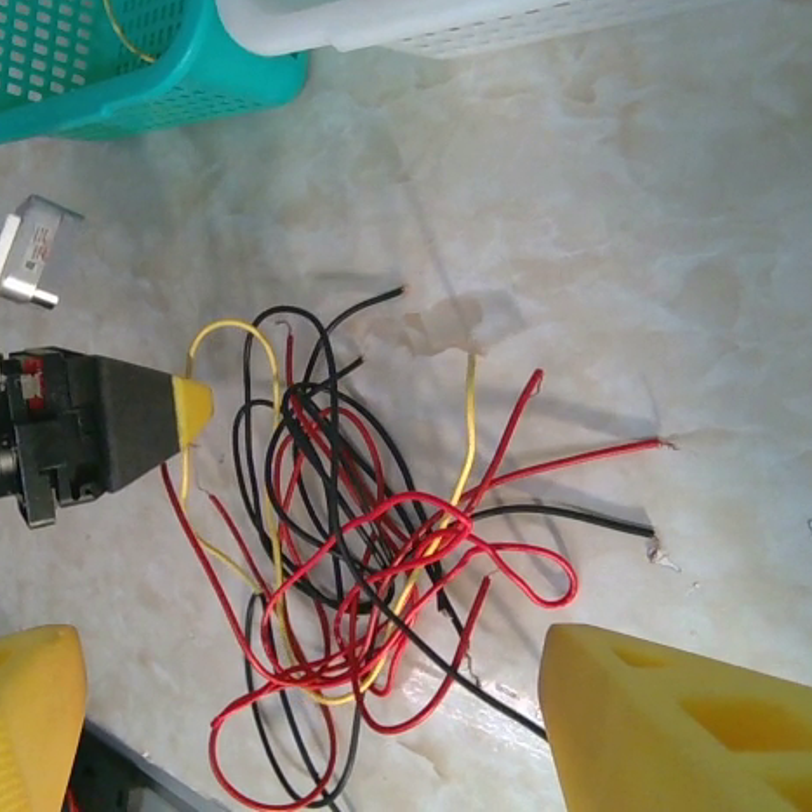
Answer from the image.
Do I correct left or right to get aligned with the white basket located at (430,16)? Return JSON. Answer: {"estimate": "right"}
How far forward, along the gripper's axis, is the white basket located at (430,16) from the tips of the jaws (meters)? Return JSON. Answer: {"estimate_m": 0.164}
